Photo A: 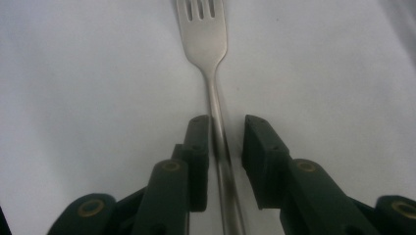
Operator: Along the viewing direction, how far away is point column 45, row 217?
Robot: 11.4 cm
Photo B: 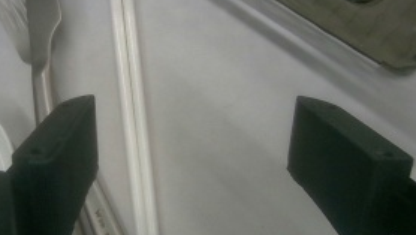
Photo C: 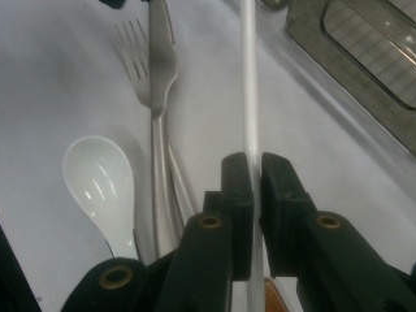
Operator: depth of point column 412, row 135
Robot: 17.2 cm
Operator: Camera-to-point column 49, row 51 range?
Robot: 24.1 cm
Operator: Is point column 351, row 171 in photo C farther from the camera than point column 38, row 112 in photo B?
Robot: yes
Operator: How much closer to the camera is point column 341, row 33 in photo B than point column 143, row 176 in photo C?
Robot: 2.9 cm
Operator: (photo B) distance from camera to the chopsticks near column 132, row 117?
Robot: 17.0 cm
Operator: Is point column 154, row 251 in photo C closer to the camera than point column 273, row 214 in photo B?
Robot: no
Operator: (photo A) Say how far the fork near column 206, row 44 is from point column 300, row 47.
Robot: 4.9 cm
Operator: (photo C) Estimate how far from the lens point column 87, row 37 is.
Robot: 24.1 cm
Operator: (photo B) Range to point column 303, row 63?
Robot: 17.9 cm
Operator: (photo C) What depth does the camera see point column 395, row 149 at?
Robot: 18.9 cm
